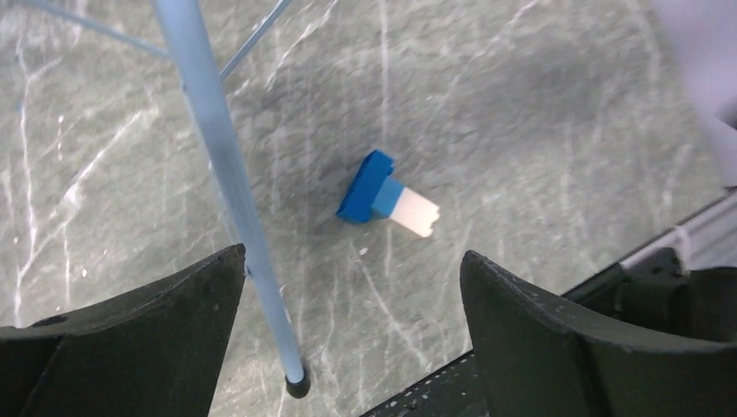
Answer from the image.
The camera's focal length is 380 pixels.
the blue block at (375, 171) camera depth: 32.6 centimeters.
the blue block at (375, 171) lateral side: Right.
